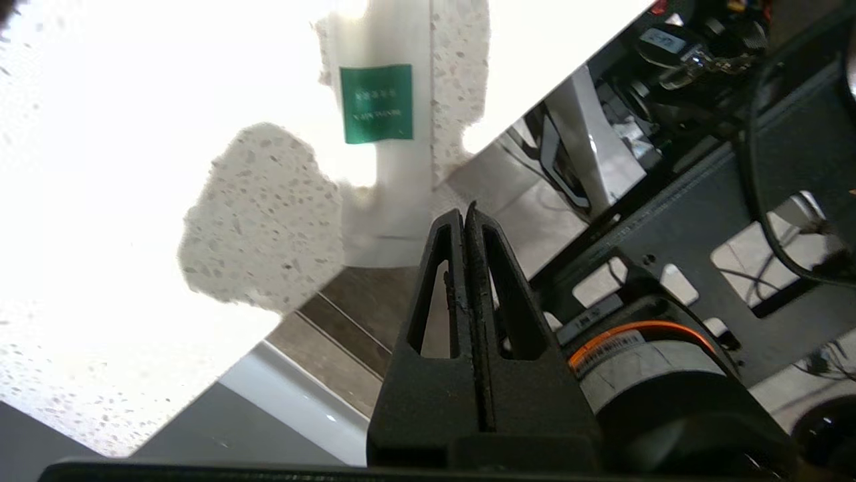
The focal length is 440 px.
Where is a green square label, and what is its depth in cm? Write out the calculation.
Position in the image: (378, 86)
Edges: (375, 68), (379, 139)
Apparent size = √((379 − 375)² + (139 − 68)²) = 71 px
Real size ≈ 2.6 cm
Depth = focal length × real size / apparent size = 440 × 2.6 / 71 = 16.1 cm
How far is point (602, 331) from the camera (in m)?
0.229
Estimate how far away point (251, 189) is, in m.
0.188
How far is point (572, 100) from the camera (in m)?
0.763
